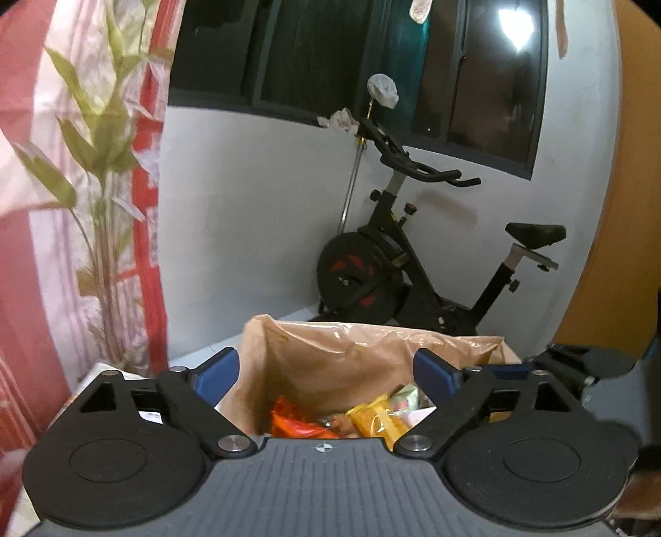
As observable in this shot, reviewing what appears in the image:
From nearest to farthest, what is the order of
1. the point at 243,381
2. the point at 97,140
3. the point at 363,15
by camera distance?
the point at 243,381
the point at 97,140
the point at 363,15

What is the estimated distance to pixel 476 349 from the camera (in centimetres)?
32.7

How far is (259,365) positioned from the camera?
26.8 cm

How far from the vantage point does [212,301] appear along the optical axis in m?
1.212

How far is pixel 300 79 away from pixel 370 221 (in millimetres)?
774

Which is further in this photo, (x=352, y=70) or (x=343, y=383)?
(x=352, y=70)

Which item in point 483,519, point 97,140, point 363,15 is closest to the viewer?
point 483,519

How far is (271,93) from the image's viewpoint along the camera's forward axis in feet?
3.829

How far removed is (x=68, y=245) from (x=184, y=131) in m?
0.662

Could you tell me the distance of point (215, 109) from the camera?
92.2cm

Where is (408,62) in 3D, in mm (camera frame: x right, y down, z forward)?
(483, -1270, 1438)

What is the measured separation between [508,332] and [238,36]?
1769 millimetres

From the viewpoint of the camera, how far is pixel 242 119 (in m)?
1.009

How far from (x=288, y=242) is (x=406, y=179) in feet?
2.156

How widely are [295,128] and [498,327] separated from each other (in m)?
1.271

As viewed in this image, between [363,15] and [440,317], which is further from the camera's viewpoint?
[363,15]

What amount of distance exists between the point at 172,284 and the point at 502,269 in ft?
3.976

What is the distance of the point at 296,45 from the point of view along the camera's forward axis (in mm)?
1151

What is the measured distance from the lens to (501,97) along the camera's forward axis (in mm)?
1114

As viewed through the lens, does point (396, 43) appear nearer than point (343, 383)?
No

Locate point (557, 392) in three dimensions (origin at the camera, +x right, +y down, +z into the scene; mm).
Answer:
(68, 33, 67)

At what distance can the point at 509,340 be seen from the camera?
121.4 centimetres

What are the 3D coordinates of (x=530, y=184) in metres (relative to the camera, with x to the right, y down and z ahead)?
(0.875, -0.405, 1.064)
